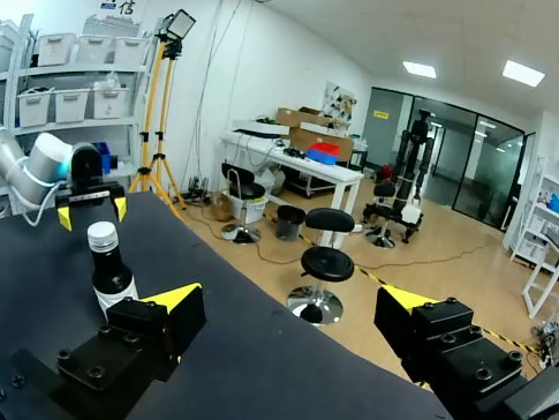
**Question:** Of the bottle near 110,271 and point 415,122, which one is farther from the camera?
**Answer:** point 415,122

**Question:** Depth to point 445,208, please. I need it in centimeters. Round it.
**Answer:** 455 centimeters

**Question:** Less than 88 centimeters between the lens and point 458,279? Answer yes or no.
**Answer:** no

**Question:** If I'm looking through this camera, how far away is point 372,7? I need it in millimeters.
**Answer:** 1922 millimeters

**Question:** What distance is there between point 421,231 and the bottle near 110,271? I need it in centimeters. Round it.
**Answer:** 364 centimeters

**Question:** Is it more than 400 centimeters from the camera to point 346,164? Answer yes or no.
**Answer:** no

